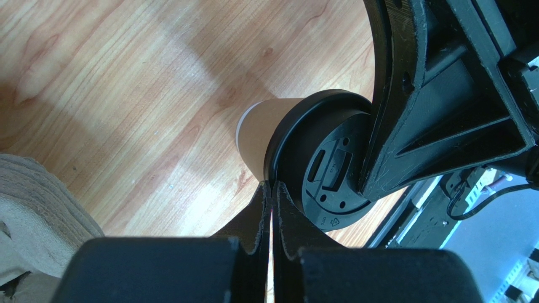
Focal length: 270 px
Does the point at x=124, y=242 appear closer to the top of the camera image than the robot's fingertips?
no
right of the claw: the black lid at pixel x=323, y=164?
yes
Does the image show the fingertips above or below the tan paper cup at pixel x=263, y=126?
below
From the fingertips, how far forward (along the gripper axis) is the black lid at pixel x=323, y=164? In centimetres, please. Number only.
0.6
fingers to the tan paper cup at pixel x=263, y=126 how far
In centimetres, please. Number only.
4.5
